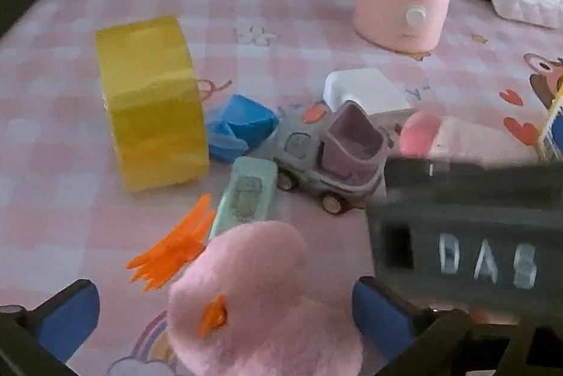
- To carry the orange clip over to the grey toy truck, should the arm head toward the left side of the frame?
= no
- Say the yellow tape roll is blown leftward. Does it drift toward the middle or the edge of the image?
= the edge
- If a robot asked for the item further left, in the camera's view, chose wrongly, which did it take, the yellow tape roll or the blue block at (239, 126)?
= the blue block
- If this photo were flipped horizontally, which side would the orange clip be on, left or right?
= right
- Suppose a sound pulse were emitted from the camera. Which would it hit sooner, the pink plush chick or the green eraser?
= the pink plush chick
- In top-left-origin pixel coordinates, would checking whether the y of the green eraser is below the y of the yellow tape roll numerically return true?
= no
